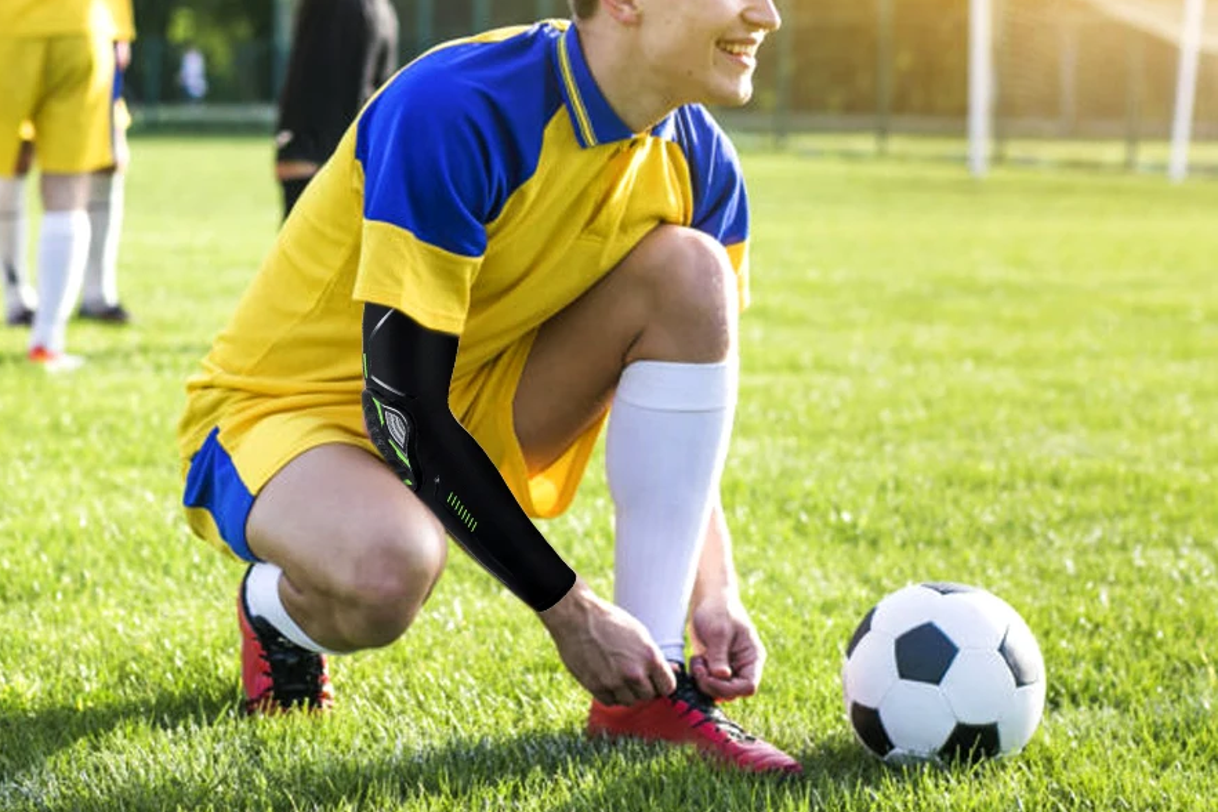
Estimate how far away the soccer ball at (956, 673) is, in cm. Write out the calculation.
Opposite edges: (842, 672), (1046, 672)
True span ≈ 30.2 cm
Span in the image = 1046 - 842 = 204 px
Focal length ≈ 1760 px
Distance from the camera = focal length × true span / span in the image = 1760 × 30.2 / 204 = 260.5 cm
